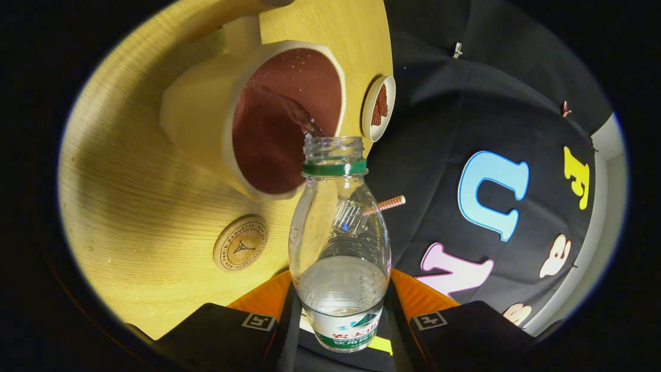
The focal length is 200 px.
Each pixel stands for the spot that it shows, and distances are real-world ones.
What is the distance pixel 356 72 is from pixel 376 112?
0.18 m

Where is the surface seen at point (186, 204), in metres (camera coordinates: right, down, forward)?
(-0.140, 0.020, 0.151)

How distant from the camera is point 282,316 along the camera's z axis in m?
0.07

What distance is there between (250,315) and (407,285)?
92 mm

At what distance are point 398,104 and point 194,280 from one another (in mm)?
871

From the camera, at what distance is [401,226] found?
0.57m

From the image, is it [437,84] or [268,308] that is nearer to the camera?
[268,308]

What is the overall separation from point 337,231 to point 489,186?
0.67 meters

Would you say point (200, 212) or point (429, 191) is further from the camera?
point (429, 191)

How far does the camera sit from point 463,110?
60.1 cm

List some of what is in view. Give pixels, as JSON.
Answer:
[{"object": "cup", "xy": [255, 117]}, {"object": "pale wooden table", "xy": [136, 204]}]

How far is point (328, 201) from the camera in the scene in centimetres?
8.8

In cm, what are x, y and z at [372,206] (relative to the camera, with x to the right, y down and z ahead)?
(2.1, 1.2, 9.4)

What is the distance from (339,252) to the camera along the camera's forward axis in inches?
3.43

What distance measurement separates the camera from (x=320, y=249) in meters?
0.09

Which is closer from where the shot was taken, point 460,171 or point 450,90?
point 460,171

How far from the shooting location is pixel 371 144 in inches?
26.06

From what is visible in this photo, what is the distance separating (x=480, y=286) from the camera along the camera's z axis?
432 mm
